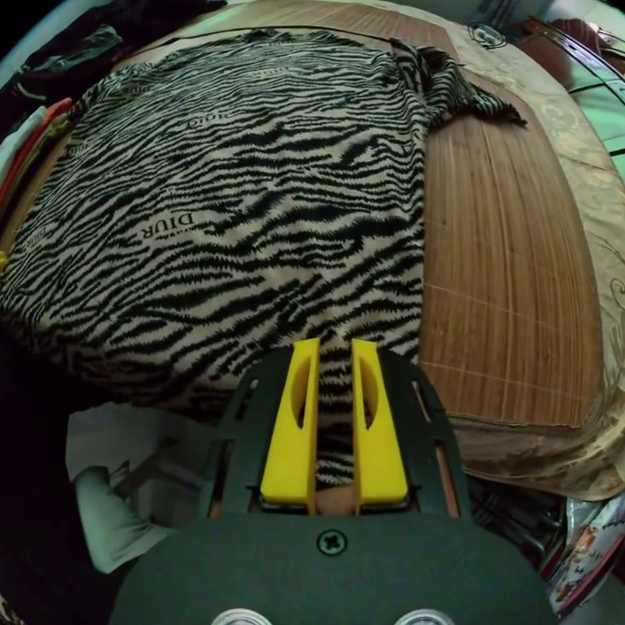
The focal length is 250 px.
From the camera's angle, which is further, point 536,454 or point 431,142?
point 431,142

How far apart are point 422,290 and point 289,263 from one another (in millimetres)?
115

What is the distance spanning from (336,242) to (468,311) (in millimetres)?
135

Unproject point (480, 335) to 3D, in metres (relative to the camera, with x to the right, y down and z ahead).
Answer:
(0.154, 0.016, 0.194)

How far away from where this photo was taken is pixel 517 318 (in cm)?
19.8

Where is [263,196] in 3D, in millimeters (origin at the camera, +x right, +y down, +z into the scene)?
(-46, -107, 219)

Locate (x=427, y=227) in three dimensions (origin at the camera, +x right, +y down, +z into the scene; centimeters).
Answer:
(11.1, -8.9, 22.6)

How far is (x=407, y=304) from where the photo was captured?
0.196 meters

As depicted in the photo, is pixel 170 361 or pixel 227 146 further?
pixel 227 146

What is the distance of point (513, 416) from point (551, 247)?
231 millimetres

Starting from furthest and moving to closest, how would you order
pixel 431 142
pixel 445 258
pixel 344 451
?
pixel 431 142, pixel 445 258, pixel 344 451

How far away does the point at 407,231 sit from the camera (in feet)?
0.692

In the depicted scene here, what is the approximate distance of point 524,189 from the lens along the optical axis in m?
0.252

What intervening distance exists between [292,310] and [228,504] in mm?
149

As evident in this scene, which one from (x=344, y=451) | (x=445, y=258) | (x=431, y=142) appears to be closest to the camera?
(x=344, y=451)

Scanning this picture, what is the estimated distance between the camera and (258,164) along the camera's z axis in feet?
0.758

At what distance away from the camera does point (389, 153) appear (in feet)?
0.785

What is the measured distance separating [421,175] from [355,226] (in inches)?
4.18

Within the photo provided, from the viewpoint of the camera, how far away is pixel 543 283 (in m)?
0.210

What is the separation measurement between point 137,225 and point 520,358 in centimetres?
40.3

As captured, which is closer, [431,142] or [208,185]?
[208,185]

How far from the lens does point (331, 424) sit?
6.87 inches

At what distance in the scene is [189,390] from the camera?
0.187 meters
